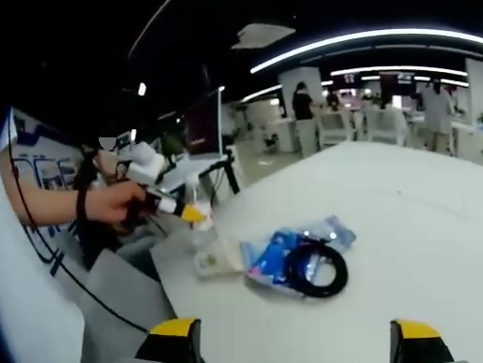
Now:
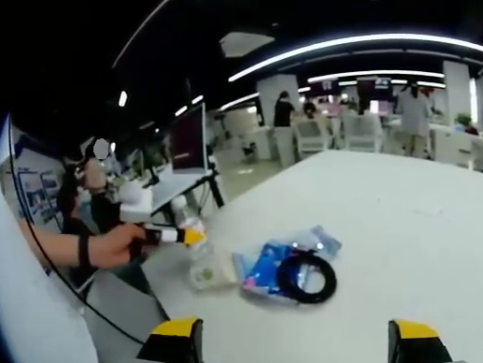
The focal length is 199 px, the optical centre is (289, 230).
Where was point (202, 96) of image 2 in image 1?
[223, 87]
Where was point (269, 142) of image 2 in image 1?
[291, 134]
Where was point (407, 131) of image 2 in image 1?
[430, 128]
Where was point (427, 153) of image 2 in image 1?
[449, 152]
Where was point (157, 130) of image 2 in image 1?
[178, 120]
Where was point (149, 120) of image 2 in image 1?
[168, 110]
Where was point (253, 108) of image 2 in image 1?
[276, 100]
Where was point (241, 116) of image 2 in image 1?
[263, 108]
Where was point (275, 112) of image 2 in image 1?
[293, 104]
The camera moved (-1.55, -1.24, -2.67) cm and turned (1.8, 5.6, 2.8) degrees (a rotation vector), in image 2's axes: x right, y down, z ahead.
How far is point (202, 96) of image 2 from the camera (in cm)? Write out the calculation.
Match in image 1: (223, 87)
Lens distortion: too large to triangulate
Depth by eye ≈ 400.1 cm
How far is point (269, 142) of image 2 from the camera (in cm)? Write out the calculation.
Match in image 1: (291, 134)
Lens distortion: too large to triangulate
Depth by eye ≈ 345.9 cm
